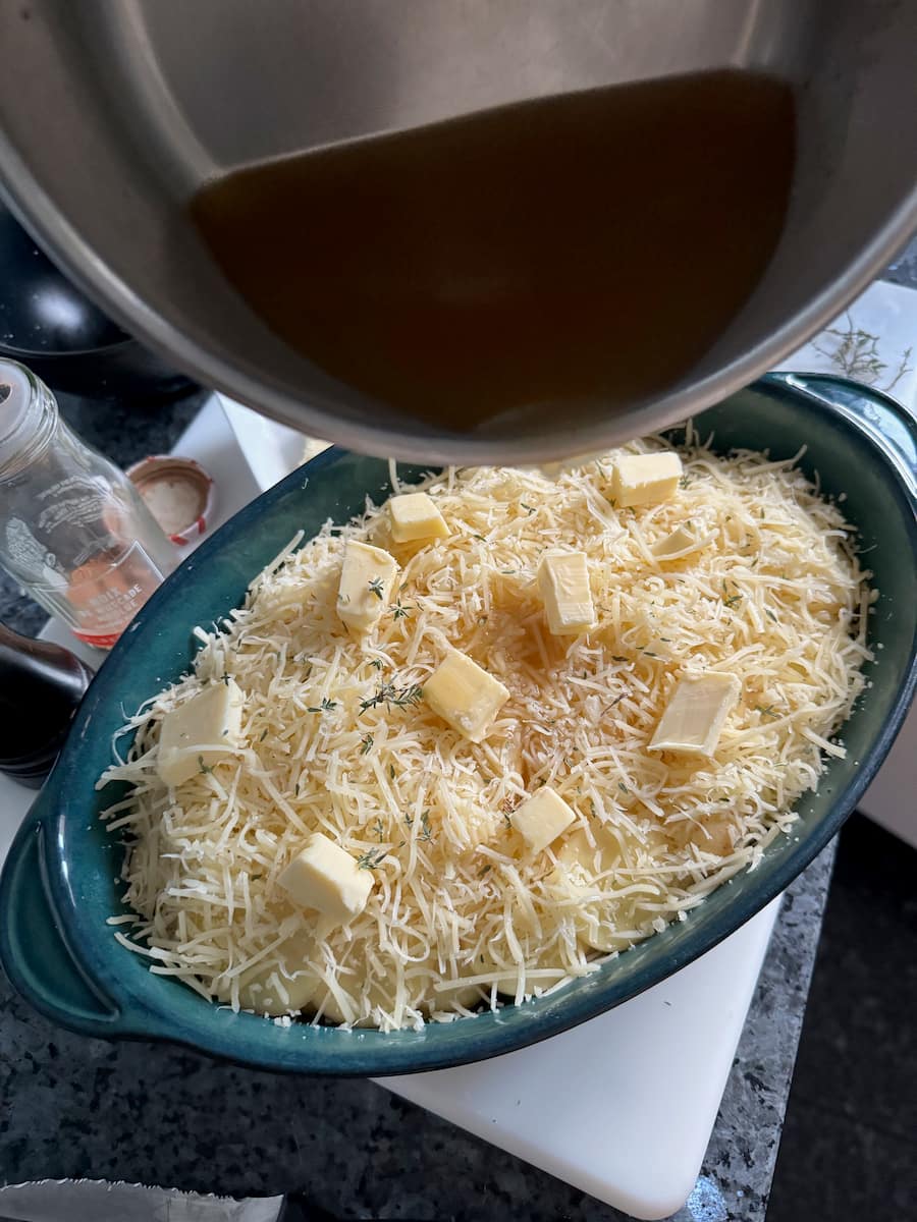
> Longest visible extent of the butter cube seen at (200, 732) (centimeters)?
4.3
> Does the butter cube seen at (200, 732) fit in 1 cm of space side to side? Yes or no?
no
> Tell me the distance between the camera and the butter cube seen at (200, 732). [centimeters]
44.0
